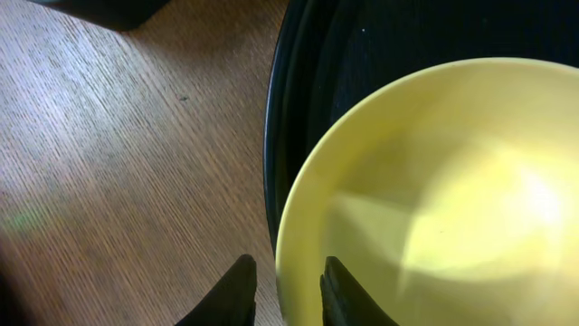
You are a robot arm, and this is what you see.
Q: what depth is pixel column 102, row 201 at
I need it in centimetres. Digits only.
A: 15.7
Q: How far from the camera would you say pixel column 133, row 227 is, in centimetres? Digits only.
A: 15.4
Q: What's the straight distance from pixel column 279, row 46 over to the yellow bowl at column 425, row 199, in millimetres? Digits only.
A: 87
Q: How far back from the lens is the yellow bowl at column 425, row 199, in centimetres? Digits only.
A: 11.7
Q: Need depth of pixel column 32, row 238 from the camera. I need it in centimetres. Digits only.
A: 16.3
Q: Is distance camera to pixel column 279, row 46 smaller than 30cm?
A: Yes.
